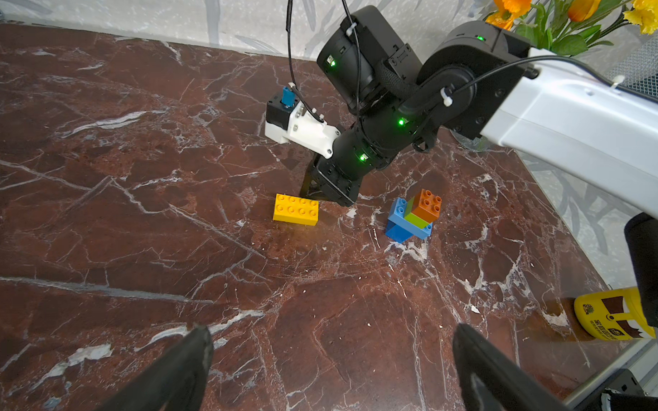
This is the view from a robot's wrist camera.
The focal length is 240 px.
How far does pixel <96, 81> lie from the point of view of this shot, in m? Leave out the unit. 0.365
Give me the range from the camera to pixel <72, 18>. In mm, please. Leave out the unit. 411
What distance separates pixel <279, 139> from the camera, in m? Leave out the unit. 0.303
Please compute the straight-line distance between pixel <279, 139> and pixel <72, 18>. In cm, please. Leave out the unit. 45.0
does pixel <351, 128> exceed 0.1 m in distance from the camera yes
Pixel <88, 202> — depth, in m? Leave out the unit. 0.292
